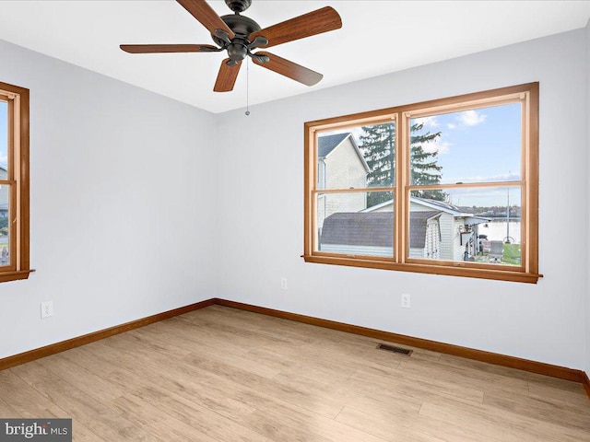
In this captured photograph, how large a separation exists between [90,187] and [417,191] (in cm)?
310

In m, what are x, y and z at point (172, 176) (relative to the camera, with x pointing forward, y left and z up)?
(3.94, 1.45, 0.53)

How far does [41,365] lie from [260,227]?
2416mm

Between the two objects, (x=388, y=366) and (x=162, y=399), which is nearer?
(x=162, y=399)

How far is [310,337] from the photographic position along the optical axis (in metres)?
3.33

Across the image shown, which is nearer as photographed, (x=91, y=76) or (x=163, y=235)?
(x=91, y=76)

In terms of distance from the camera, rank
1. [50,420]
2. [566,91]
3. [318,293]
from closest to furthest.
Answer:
1. [50,420]
2. [566,91]
3. [318,293]

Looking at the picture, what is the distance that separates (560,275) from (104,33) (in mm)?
3858

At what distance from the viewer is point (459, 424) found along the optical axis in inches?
77.3

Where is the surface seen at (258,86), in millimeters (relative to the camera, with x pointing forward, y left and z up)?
(3500, 383, 1422)

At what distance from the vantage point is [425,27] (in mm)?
2398

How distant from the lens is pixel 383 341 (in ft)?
10.5

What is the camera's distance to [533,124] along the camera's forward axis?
2559 millimetres

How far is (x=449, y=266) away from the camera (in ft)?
9.67

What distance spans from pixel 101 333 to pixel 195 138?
244 cm

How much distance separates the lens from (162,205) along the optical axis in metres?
3.84

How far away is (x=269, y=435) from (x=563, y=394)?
2.02 meters

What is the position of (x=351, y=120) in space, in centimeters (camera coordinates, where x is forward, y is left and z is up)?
(345, -59, 105)

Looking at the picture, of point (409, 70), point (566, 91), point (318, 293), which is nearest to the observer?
point (566, 91)

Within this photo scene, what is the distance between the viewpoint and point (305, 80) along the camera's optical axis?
2389mm

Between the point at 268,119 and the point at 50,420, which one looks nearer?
the point at 50,420

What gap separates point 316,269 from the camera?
12.1 ft

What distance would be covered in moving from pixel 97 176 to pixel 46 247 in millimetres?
781
